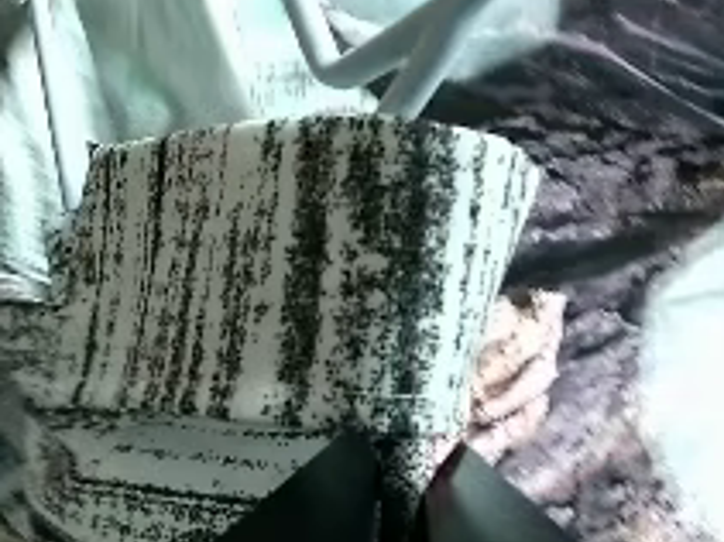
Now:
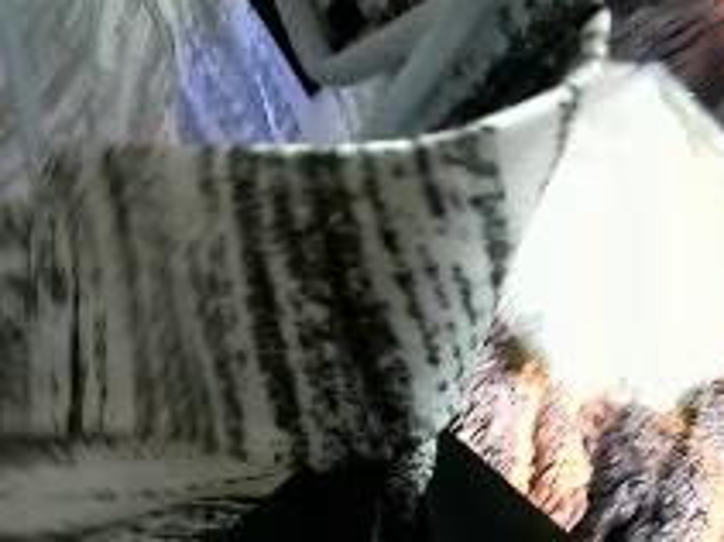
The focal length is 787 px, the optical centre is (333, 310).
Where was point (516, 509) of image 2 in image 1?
on the gripper
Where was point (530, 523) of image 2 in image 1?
on the gripper
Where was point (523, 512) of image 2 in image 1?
on the gripper
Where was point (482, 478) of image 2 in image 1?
on the gripper
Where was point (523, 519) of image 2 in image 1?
on the gripper
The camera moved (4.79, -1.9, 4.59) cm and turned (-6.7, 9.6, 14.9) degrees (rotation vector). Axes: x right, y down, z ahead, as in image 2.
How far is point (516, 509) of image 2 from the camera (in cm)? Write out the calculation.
In image 1: it moves with the camera, so can't triangulate
Depth ≈ 11.7 cm
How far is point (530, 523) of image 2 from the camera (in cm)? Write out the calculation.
In image 1: it moves with the camera, so can't triangulate
Depth ≈ 11.3 cm
